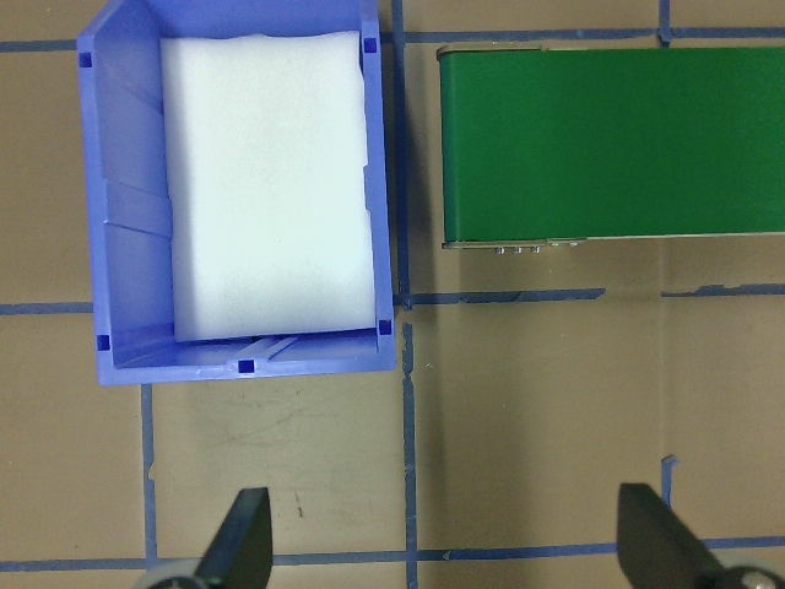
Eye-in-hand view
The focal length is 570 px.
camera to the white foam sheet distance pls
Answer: 48.5 cm
